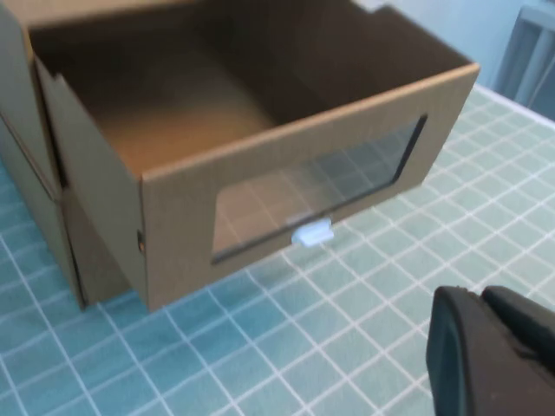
In this photo, of the spot at pixel <211, 393> and the spot at pixel <67, 122>, the more distant one is the spot at pixel <211, 393>.
The actual distance between the spot at pixel <350, 341> and the spot at pixel <522, 154> is close to 0.41 m.
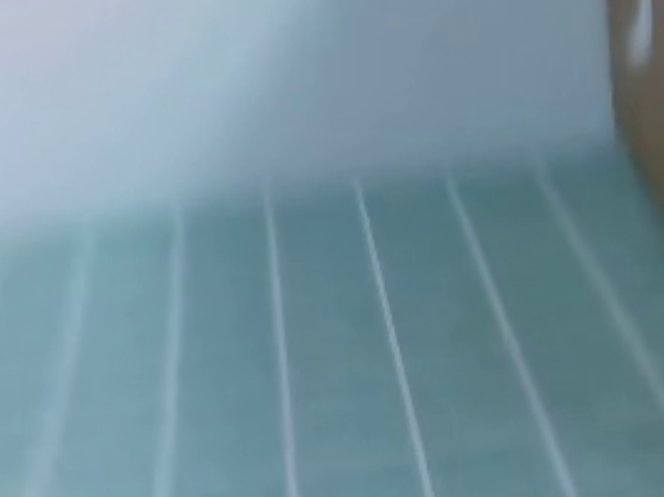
The actual distance between the spot at pixel <243, 298> and the spot at pixel <210, 238> is close to 0.07 m.
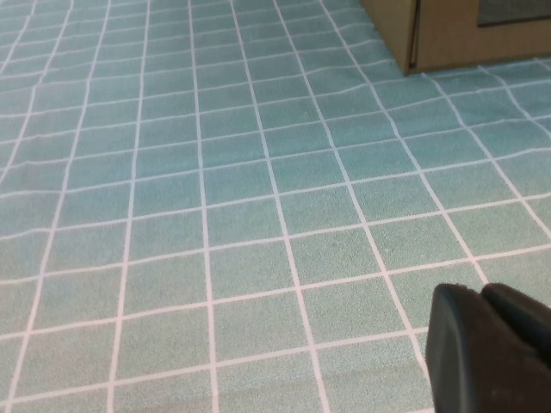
The actual distance between the spot at pixel <193, 292> and the spot at pixel <269, 19> is close to 0.34 m.
